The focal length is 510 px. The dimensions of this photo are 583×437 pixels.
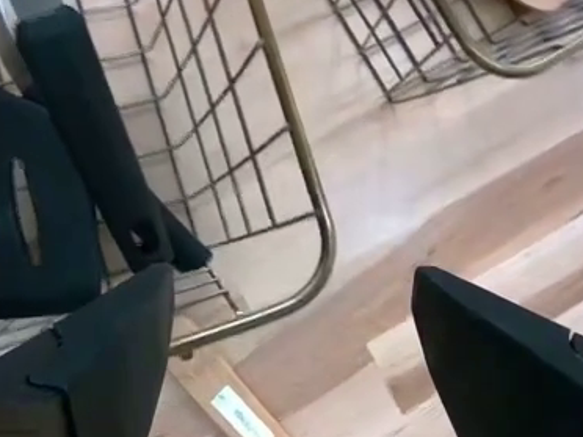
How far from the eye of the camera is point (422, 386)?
0.981 feet

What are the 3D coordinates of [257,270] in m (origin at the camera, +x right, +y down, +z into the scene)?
(-0.019, 0.028, 0.281)

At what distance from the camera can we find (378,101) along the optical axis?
30.6 centimetres

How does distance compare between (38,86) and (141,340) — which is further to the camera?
(38,86)

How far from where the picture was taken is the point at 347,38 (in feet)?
1.00

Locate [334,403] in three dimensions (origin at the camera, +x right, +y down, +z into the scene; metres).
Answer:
(0.023, 0.102, 0.286)

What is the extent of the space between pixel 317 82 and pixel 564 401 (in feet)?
0.84

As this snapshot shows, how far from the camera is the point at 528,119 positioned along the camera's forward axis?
0.33 metres

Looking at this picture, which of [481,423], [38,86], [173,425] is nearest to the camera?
[481,423]

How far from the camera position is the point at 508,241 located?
31.9 centimetres

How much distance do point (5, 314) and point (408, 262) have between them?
8.46 inches

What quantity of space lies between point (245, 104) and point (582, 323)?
0.800 feet

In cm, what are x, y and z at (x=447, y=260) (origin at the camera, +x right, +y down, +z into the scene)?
(9.1, 2.5, 30.9)

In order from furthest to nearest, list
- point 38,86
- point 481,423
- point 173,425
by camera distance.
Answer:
point 173,425
point 38,86
point 481,423

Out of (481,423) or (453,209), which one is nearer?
(481,423)

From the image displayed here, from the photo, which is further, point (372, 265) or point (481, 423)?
point (372, 265)

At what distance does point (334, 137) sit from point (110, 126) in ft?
0.46

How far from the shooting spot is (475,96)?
1.054 feet

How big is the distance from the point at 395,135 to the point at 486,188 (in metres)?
0.07

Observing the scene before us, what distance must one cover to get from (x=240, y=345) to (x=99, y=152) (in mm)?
131

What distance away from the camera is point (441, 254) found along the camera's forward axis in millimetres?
308

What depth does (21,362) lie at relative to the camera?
61 millimetres

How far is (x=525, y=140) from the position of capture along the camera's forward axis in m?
0.33
